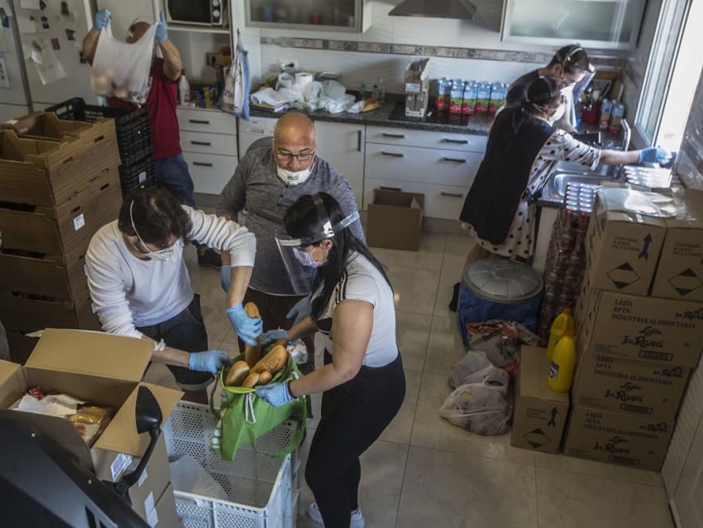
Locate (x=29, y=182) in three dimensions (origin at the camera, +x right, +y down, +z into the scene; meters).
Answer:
(-1.41, -0.36, 2.80)

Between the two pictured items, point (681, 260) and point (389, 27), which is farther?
point (389, 27)

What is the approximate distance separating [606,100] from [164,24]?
2.90m

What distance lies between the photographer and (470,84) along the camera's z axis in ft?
15.0

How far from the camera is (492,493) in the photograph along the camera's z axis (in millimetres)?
2646

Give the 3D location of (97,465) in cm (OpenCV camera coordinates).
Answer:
(-57, 46, 145)

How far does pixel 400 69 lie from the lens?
15.9 ft

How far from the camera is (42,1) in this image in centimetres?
445

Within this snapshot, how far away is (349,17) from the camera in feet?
14.7

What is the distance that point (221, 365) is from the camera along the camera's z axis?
2154 mm

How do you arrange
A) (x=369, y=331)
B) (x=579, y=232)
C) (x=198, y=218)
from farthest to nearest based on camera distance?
(x=579, y=232)
(x=198, y=218)
(x=369, y=331)

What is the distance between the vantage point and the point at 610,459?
9.20ft

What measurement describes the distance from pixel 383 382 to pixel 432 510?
0.84 metres

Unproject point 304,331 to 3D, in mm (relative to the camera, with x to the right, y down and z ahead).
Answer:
(-164, 232, 2216)

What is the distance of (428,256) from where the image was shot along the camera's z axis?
4466 mm

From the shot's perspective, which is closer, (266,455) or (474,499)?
(266,455)

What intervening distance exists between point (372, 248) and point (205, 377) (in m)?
2.18

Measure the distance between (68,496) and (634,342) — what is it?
2117 millimetres

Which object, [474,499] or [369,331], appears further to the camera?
[474,499]

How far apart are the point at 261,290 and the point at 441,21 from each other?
288cm

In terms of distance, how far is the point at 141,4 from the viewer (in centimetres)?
440

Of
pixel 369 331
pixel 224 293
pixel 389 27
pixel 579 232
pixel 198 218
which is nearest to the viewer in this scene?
pixel 369 331

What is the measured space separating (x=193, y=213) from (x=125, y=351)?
717 mm
